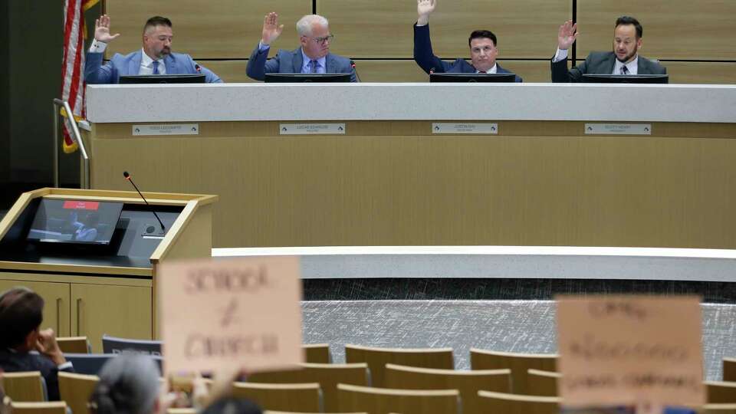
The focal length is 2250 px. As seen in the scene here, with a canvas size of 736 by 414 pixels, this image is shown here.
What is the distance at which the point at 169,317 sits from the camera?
4820 mm

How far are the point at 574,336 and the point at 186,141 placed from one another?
9.54 metres

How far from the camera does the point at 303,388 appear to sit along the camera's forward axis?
6.69m

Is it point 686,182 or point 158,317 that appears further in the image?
point 686,182

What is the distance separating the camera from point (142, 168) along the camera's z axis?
14.0 metres

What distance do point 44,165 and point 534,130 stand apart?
10.5 m

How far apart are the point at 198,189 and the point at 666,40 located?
631 centimetres

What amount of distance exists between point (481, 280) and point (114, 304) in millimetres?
4805

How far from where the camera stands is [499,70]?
50.8 feet

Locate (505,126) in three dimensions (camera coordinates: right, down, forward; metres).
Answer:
(0.87, -0.51, 14.22)

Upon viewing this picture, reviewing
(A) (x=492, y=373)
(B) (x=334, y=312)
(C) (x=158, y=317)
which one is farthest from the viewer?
(B) (x=334, y=312)

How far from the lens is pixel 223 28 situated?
1930 centimetres

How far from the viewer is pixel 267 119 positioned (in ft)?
46.3

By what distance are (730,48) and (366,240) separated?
5.82 metres

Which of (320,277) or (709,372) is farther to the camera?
(320,277)

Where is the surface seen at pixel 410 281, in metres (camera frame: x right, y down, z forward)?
(0.27, 0.47, 14.20)

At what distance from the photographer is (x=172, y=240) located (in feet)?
32.2

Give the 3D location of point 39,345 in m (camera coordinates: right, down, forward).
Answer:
(-1.07, 0.45, 7.32)

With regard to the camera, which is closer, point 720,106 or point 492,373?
point 492,373

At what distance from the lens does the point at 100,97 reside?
45.2ft

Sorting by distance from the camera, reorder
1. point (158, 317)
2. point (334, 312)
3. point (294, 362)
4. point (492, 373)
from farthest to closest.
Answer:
point (334, 312), point (158, 317), point (492, 373), point (294, 362)

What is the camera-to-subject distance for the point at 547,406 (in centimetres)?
635

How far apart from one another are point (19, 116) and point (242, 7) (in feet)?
16.9
